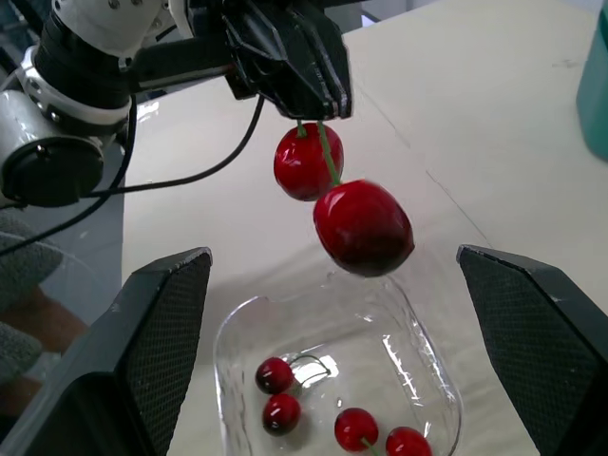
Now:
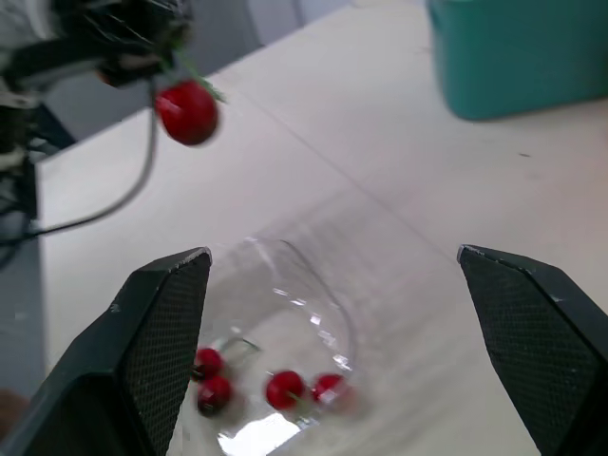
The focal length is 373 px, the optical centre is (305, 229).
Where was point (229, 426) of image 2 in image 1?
[291, 448]
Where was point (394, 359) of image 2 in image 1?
[481, 429]
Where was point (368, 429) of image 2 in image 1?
out of view
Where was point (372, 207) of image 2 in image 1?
[476, 241]
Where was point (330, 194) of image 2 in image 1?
[429, 214]
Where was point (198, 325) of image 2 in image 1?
on the gripper
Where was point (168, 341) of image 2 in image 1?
on the gripper
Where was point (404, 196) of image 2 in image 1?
[515, 237]
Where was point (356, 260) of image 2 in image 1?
[450, 300]
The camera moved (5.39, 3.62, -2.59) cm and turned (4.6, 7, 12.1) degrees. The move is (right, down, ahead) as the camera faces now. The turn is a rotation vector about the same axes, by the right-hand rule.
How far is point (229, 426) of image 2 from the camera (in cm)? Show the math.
Same point in image 1: (291, 448)
Lens distortion: small
With the camera's turn undone = (291, 448) rotated by (-4.6, -7, -12.1) degrees = (296, 494)
Parallax in y = 494 - 426 = 68 px
Pixels from centre = 494 - 229 = 265 px
Depth = (focal length * move down - pixels from centre * move ahead) / parallax = (373 * 3.62 - 265 * (-2.59)) / 68 = (1350.26 - (-686.35)) / 68 = 2036.61 / 68 = 30.0 cm
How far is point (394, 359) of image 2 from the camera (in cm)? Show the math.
Same point in image 1: (481, 429)
Lens distortion: small
With the camera's turn undone = (481, 429) rotated by (-4.6, -7, -12.1) degrees = (474, 420)
Parallax in x = 474 - 394 = 80 px
Pixels from centre = 474 - 305 = 169 px
Depth = (focal length * move right - pixels from centre * move ahead) / parallax = (373 * 5.39 - 169 * (-2.59)) / 80 = (2010.47 - (-437.71)) / 80 = 2448.18 / 80 = 30.6 cm
